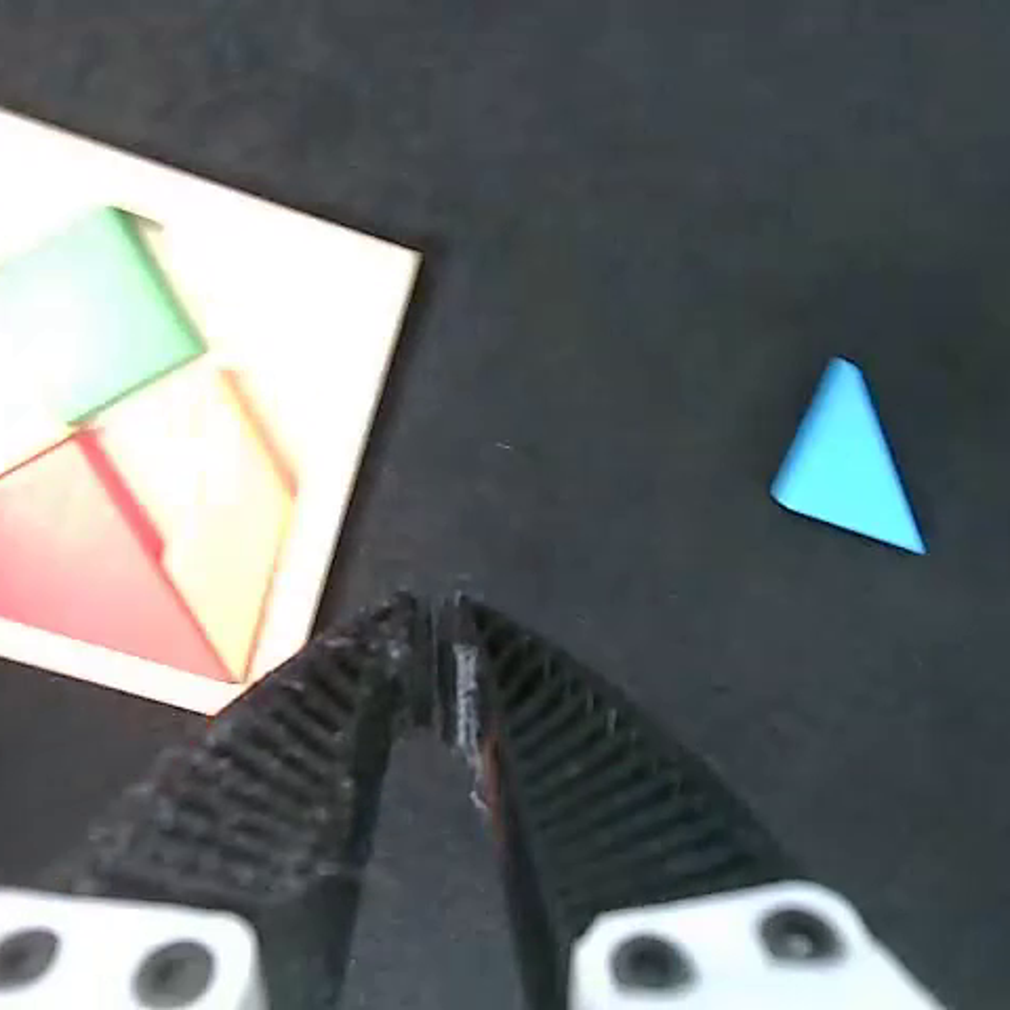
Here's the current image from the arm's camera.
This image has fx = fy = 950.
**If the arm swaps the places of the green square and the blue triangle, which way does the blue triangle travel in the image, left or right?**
left

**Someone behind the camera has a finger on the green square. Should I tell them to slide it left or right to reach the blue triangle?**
right

